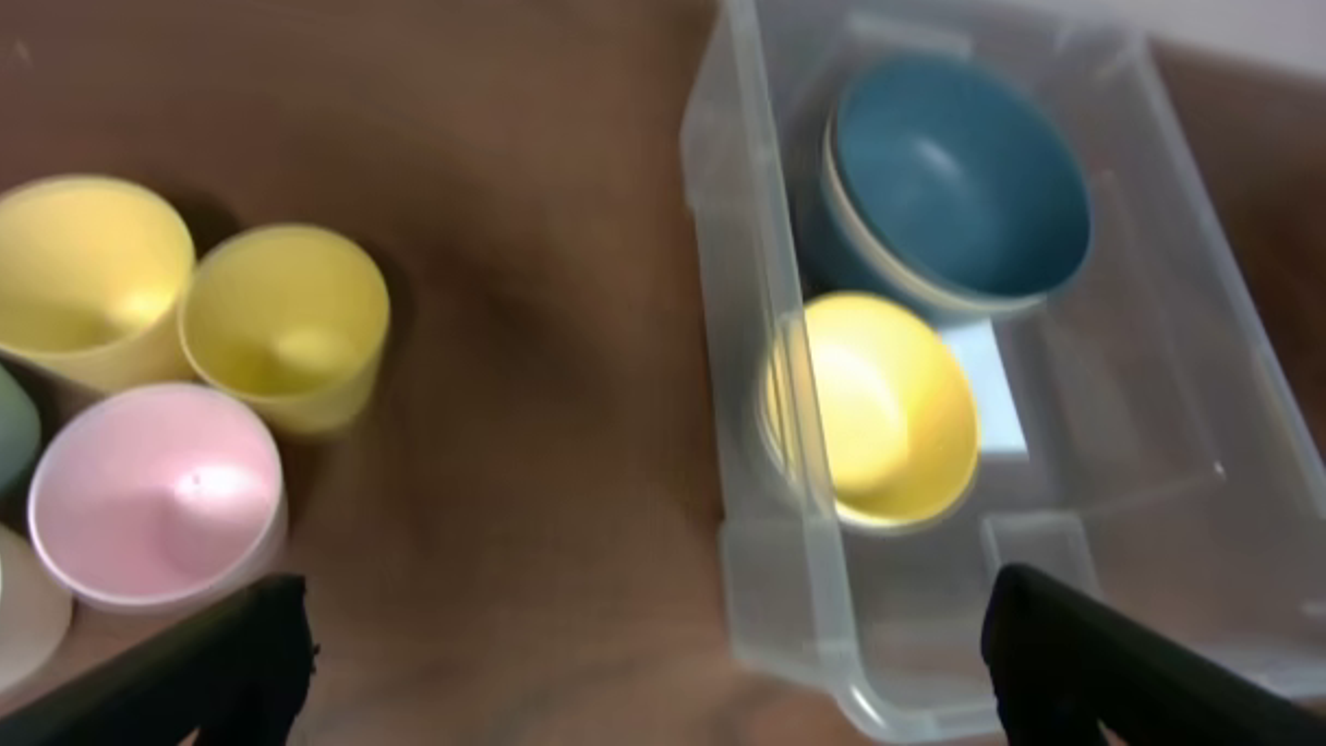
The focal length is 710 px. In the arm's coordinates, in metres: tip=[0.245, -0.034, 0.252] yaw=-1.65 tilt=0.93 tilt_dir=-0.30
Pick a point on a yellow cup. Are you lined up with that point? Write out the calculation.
Yellow cup: pixel (73, 256)
Going straight down, the gripper lands at: (467, 660)
Gap right in the picture ≈ -0.184 m
Gap up in the picture ≈ 0.149 m
Picture right, in the arm's axes = (cos(yaw), sin(yaw)) = (cos(-1.65), sin(-1.65)) = (-0.079, -0.997)
Picture up, in the arm's axes = (-sin(yaw), cos(yaw)) = (0.997, -0.079)
Move = gap right · picture right + gap up · picture up = -0.184 · (-0.079, -0.997) + 0.149 · (0.997, -0.079) = (0.163, 0.172) m
Goal = tip + move = (0.245, -0.034) + (0.163, 0.172) = (0.408, 0.138) m
Length of the move = √(0.163² + 0.172²) = 0.237 m
Lined up (within 0.02 m)? 0.237 ≥ 0.02, so no
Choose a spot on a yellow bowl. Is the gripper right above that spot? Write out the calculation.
Yellow bowl: pixel (897, 406)
Going straight down, the gripper lands at: (467, 660)
Gap right in the picture ≈ 0.220 m
Gap up in the picture ≈ 0.135 m
Picture right, in the arm's axes = (cos(yaw), sin(yaw)) = (cos(-1.65), sin(-1.65)) = (-0.079, -0.997)
Picture up, in the arm's axes = (-sin(yaw), cos(yaw)) = (0.997, -0.079)
Move = gap right · picture right + gap up · picture up = 0.220 · (-0.079, -0.997) + 0.135 · (0.997, -0.079) = (0.117, -0.230) m
Goal = tip + move = (0.245, -0.034) + (0.117, -0.230) = (0.362, -0.264) m
Length of the move = √(0.117² + (-0.230)²) = 0.258 m
Lined up (within 0.02 m)? 0.258 ≥ 0.02, so no
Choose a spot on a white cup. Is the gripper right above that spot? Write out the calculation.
White cup: pixel (1, 605)
Going straight down, the gripper lands at: (467, 660)
Gap right in the picture ≈ -0.154 m
Gap up in the picture ≈ 0.010 m
Picture right, in the arm's axes = (cos(yaw), sin(yaw)) = (cos(-1.65), sin(-1.65)) = (-0.079, -0.997)
Picture up, in the arm's axes = (-sin(yaw), cos(yaw)) = (0.997, -0.079)
Move = gap right · picture right + gap up · picture up = -0.154 · (-0.079, -0.997) + 0.010 · (0.997, -0.079) = (0.022, 0.153) m
Goal = tip + move = (0.245, -0.034) + (0.022, 0.153) = (0.267, 0.119) m
Length of the move = √(0.022² + 0.153²) = 0.155 m
Lined up (within 0.02 m)? 0.155 ≥ 0.02, so no
